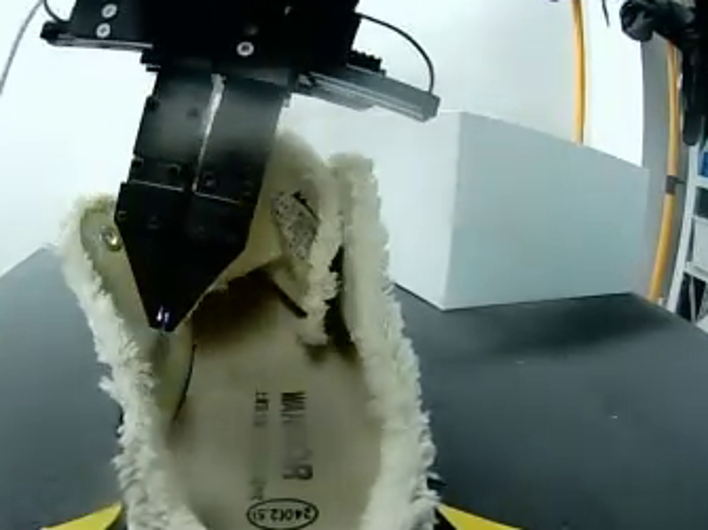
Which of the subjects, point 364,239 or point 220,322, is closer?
point 364,239

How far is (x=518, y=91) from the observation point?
1.598 metres

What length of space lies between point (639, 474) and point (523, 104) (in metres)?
1.742

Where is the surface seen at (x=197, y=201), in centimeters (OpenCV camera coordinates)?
(-4.9, -2.1, 13.4)

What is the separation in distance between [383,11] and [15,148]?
129.8 cm

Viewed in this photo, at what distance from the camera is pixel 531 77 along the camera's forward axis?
1.596m

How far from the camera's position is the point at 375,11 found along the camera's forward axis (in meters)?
1.381

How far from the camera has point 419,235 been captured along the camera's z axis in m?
0.334

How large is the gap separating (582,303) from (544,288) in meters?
0.050

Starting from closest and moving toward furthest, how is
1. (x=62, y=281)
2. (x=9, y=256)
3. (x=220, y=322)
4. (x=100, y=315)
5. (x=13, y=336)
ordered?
1. (x=100, y=315)
2. (x=220, y=322)
3. (x=13, y=336)
4. (x=62, y=281)
5. (x=9, y=256)

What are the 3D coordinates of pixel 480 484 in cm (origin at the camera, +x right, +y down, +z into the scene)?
(4.8, 7.5, 13.9)

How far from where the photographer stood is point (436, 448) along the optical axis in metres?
0.159

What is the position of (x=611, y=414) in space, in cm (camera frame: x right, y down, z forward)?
(13.5, 6.7, 18.9)

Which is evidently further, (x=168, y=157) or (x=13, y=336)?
(x=13, y=336)

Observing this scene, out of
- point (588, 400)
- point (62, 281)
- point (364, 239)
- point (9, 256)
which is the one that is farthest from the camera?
point (9, 256)

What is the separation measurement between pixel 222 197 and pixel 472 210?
212mm

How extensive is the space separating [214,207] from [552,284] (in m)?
0.320

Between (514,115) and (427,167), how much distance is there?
5.013ft

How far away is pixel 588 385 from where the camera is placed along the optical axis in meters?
0.219

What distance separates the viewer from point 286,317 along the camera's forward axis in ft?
0.510

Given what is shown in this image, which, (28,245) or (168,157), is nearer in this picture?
(168,157)

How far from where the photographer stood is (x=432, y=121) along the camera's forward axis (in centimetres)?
30.8

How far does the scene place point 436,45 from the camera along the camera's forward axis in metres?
1.468
